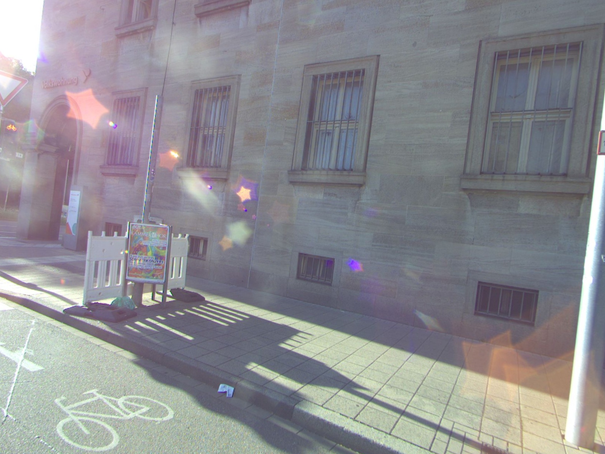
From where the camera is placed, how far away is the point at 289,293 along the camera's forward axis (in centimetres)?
779

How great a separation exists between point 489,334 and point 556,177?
254 centimetres

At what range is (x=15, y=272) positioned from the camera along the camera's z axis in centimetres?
760

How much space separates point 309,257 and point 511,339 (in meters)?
3.76

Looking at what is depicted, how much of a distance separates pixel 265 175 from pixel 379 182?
2595mm

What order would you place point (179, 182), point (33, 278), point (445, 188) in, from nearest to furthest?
point (445, 188) < point (33, 278) < point (179, 182)

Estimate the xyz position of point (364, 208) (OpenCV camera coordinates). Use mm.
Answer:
(1172, -339, 7206)

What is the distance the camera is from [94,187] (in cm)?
1136

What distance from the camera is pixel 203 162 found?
9.53 m

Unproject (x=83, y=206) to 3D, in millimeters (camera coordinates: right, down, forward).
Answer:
(-6653, -594, 11003)

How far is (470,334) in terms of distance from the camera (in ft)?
20.2

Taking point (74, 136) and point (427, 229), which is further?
point (74, 136)

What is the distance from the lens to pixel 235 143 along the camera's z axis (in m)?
8.81

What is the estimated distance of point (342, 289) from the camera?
7268 mm

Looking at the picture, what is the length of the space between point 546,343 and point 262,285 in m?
5.09

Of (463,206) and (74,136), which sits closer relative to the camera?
(463,206)

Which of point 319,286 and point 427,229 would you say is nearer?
point 427,229

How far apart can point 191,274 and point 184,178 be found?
2.37 meters

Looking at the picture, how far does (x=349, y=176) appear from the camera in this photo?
7.28 m

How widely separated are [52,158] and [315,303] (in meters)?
12.1

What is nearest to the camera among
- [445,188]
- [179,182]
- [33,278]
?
[445,188]

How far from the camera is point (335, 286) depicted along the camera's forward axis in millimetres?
7338

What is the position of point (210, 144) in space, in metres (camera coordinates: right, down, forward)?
(-2.34, -2.03, 9.45)
